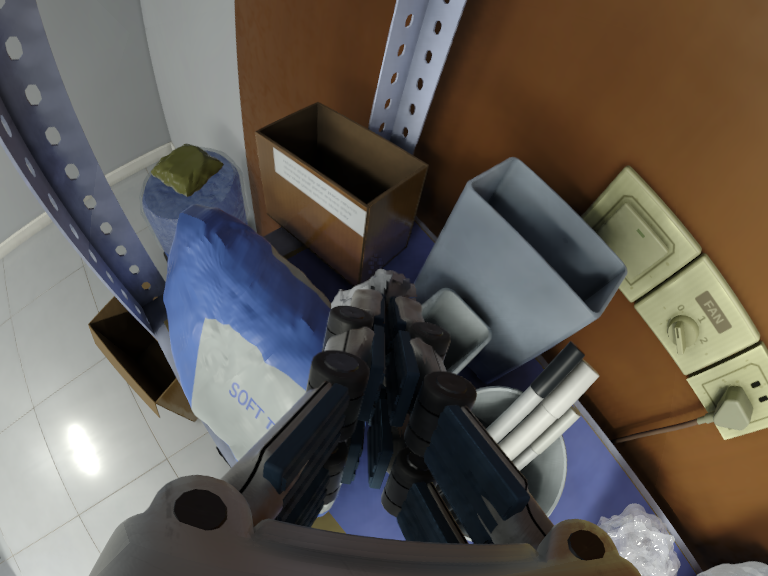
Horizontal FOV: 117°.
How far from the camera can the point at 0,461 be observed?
107.5cm

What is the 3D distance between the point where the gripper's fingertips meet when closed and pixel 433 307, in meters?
0.158

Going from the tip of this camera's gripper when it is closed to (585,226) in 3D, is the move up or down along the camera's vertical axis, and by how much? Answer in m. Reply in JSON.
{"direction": "up", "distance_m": 0.072}

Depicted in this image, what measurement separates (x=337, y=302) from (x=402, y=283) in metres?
0.035

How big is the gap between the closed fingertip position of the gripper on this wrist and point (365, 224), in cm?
14.9

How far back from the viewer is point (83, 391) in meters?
1.395

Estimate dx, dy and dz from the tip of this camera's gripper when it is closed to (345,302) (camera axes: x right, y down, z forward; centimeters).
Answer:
(-1.4, -2.3, 2.8)

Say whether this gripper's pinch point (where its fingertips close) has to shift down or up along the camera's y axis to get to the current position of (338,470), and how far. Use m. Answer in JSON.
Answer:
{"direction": "down", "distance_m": 0.022}

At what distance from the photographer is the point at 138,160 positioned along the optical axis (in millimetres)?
1975

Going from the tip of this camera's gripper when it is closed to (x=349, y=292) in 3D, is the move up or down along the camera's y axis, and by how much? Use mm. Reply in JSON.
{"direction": "up", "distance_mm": 28}

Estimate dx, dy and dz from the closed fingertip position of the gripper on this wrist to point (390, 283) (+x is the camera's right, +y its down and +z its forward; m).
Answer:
(0.006, -0.032, 0.011)

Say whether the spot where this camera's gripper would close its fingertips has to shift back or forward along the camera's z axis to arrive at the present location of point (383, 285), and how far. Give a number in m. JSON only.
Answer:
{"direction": "forward", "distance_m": 0.019}

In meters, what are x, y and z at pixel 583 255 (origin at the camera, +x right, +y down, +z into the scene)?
(0.145, -0.024, 0.247)

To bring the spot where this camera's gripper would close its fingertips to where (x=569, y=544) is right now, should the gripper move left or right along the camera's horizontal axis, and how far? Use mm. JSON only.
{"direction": "right", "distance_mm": 35}

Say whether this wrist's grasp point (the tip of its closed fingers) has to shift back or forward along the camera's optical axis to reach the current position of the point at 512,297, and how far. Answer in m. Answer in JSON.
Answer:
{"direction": "forward", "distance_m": 0.099}

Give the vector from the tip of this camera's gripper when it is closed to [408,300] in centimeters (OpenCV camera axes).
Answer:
(1.3, -2.5, 0.4)

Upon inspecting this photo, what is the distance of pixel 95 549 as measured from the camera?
1066mm

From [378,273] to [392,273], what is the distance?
19mm

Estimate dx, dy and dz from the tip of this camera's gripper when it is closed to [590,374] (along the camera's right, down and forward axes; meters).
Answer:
(0.135, 0.025, 0.066)
